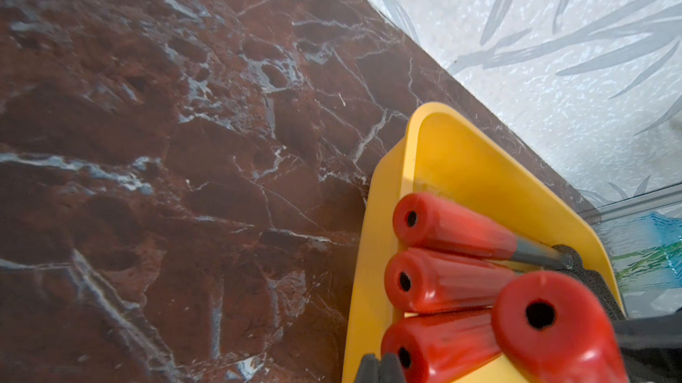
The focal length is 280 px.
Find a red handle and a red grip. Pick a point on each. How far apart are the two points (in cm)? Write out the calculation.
Red handle: at (435, 282), depth ≈ 10.8 cm
Red grip: at (443, 345), depth ≈ 10.0 cm
Difference across the image ≈ 2.0 cm
Depth difference = 10.8 - 10.0 = 0.8 cm
Distance = √(difference across the image² + depth difference²) = √(2.0² + 0.8²) = 2.2 cm
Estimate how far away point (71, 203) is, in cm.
12.3
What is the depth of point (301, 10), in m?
0.25
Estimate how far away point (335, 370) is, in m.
0.17
